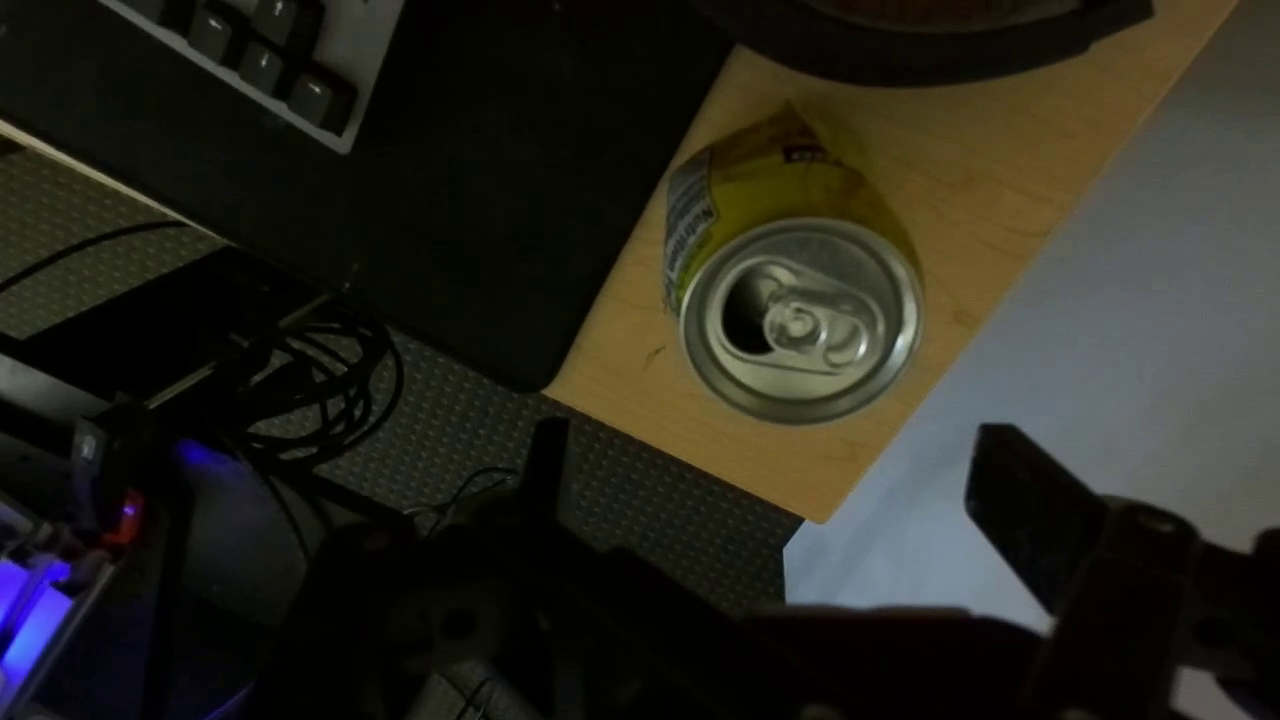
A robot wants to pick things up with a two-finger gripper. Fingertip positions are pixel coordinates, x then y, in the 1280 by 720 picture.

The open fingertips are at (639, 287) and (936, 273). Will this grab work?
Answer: Yes

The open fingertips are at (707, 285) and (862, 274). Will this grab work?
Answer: No

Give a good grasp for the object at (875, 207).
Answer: [[632, 294], [947, 237]]

